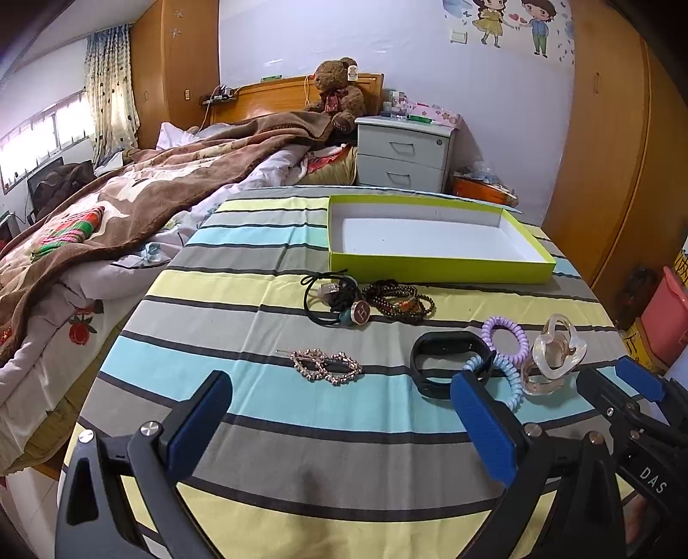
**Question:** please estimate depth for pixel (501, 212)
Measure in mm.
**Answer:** Pixel (501, 212) has a depth from the camera of 350 mm.

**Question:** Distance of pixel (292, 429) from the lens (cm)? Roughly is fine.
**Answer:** The distance from the camera to pixel (292, 429) is 15 cm.

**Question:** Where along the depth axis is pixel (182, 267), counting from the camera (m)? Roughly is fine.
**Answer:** The distance between the lens and pixel (182, 267) is 0.27 m.

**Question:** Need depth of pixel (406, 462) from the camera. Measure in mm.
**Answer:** Measured from the camera, pixel (406, 462) is 134 mm away.

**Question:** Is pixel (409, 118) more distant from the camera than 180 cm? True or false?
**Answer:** False.

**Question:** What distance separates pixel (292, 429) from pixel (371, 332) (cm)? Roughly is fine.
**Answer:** The real-world distance between pixel (292, 429) and pixel (371, 332) is approximately 10 cm.

